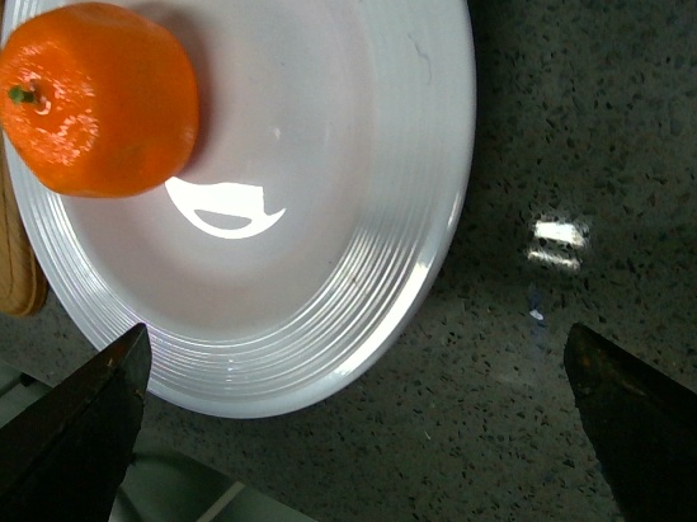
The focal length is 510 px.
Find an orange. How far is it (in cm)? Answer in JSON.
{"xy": [94, 89], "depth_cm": 16.2}
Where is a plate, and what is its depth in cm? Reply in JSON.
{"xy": [281, 262], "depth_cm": 19.2}
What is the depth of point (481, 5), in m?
0.15
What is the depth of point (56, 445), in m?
0.07
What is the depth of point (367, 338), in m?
0.15
